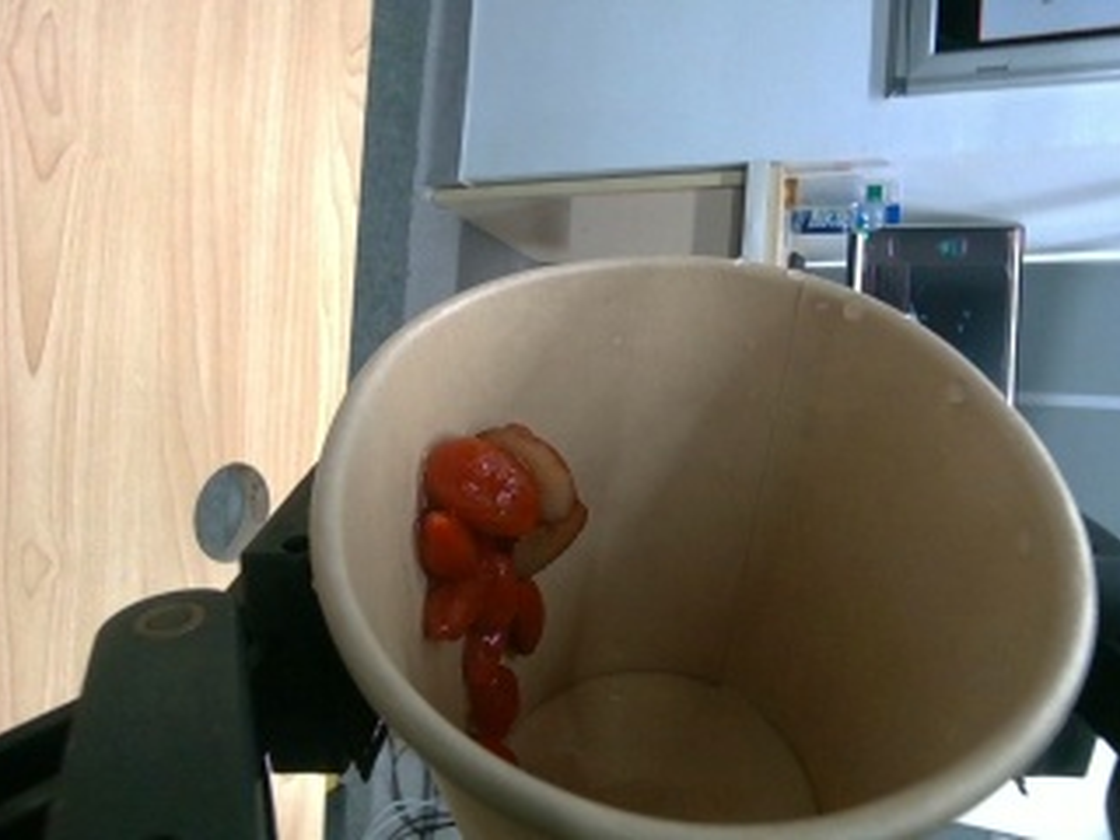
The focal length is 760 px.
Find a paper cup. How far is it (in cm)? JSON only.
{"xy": [803, 673], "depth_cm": 12.4}
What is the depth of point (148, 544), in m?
0.334
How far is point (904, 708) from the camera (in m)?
0.091
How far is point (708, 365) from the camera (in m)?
0.114
